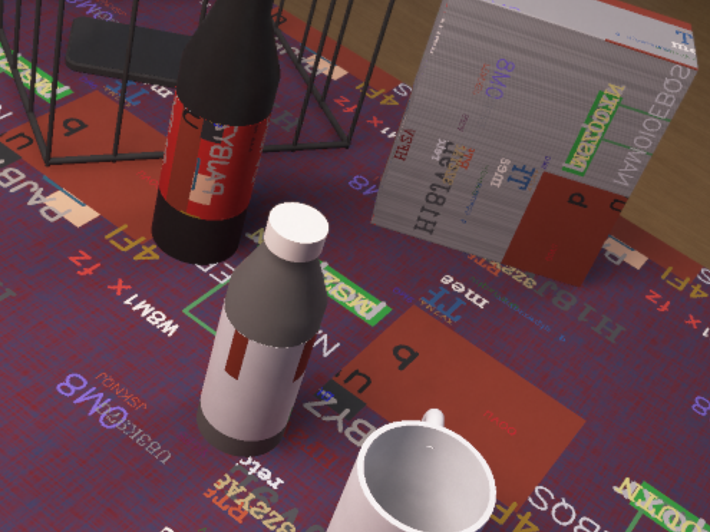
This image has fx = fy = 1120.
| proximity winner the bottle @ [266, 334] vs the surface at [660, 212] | the bottle @ [266, 334] |
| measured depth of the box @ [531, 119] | 74.2 centimetres |
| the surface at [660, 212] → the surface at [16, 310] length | 192.2 centimetres |
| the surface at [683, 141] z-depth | 263.5 centimetres |
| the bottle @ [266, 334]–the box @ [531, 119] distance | 27.2 centimetres |
